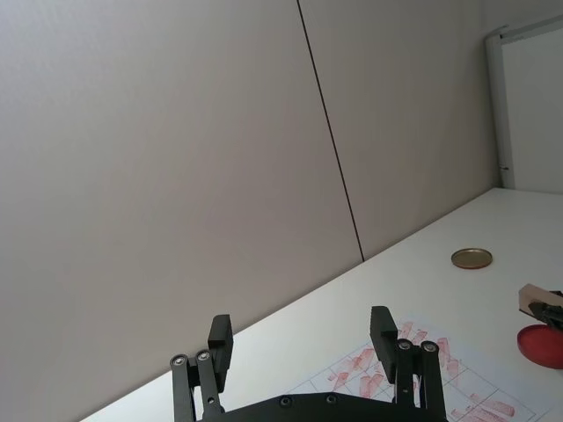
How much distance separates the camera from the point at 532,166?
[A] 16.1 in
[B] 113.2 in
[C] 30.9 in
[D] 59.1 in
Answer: C
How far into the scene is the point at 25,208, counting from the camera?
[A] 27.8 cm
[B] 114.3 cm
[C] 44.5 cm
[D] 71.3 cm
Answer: C
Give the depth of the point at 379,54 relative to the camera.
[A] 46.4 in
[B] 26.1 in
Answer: B
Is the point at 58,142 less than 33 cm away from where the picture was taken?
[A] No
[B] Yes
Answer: A
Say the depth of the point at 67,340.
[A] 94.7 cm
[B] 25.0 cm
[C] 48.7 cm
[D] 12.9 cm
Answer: C
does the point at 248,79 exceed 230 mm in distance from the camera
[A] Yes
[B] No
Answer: A
